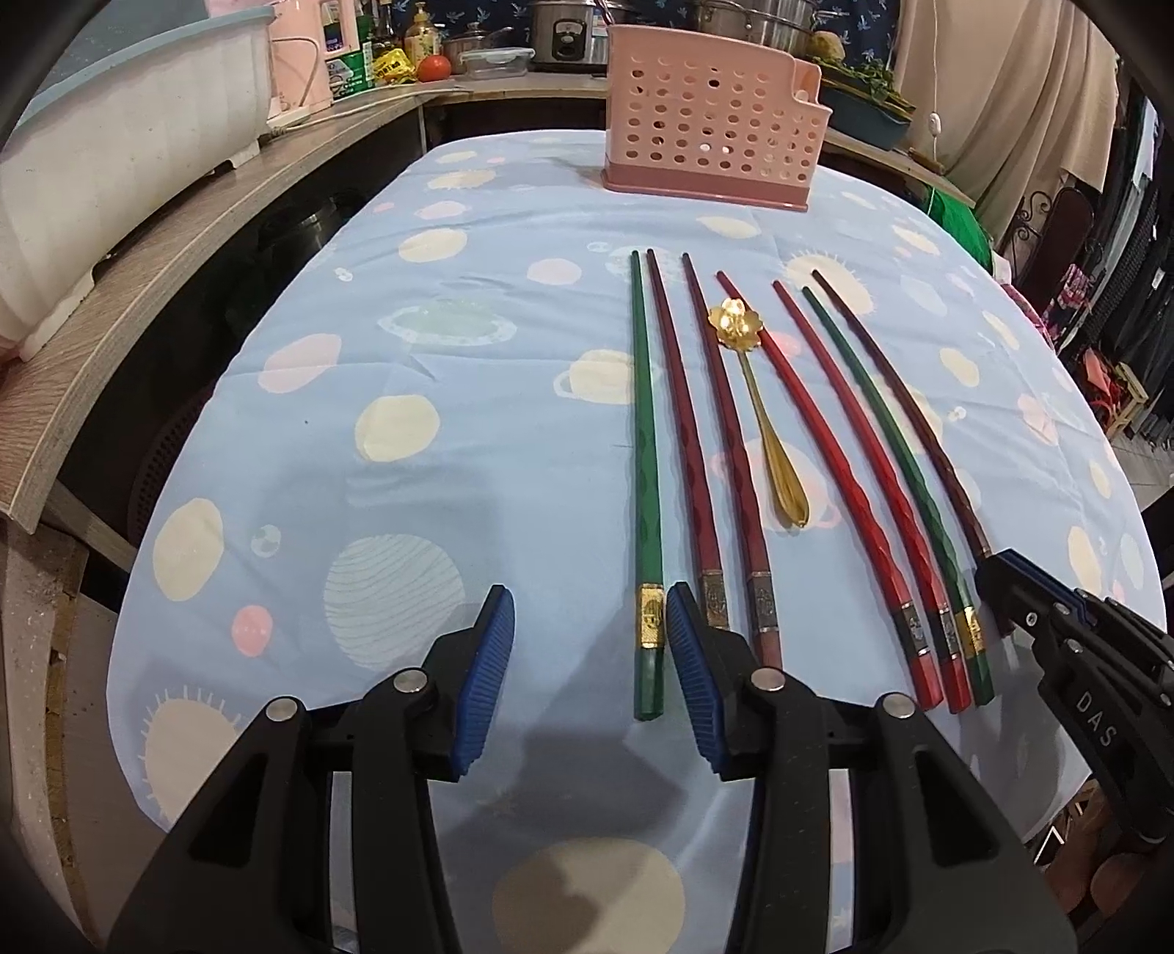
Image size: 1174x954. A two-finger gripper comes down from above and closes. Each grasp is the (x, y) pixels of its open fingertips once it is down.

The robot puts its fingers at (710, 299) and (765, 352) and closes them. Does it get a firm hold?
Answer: Yes

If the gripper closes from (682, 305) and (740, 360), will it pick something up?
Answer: No

